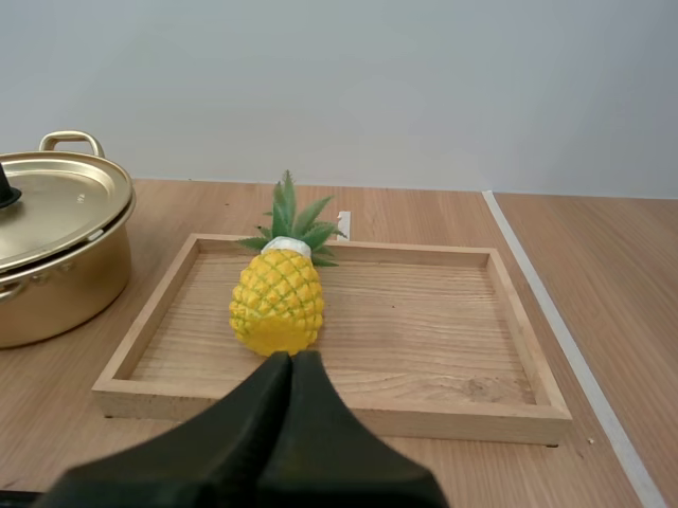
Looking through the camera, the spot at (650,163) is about 454 mm away.
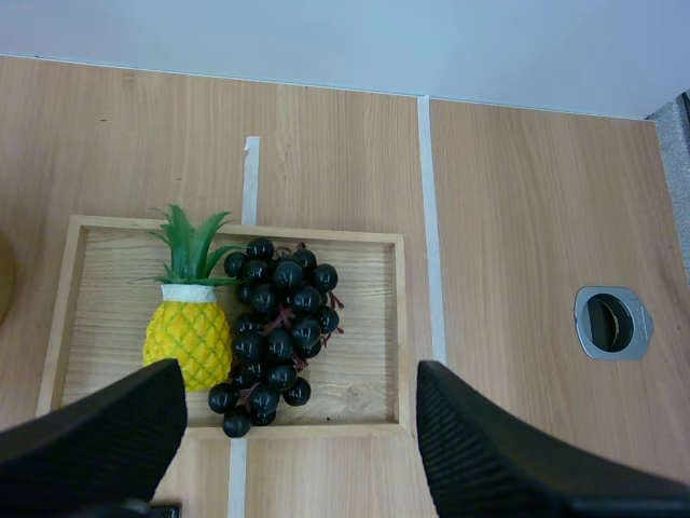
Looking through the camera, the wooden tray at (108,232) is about 331 mm away.
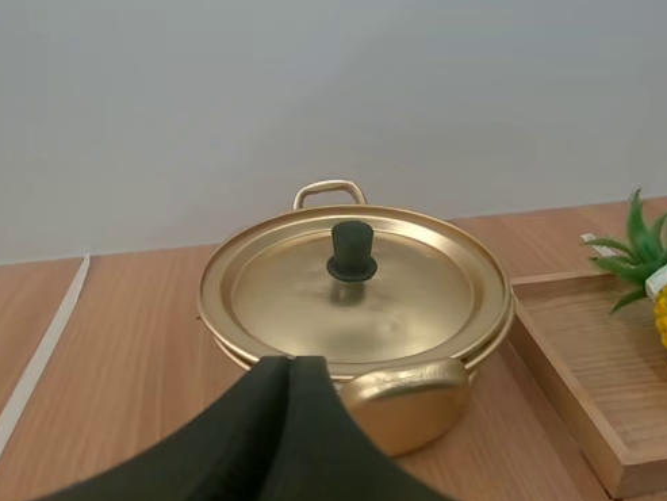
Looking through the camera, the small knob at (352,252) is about 280 mm away.
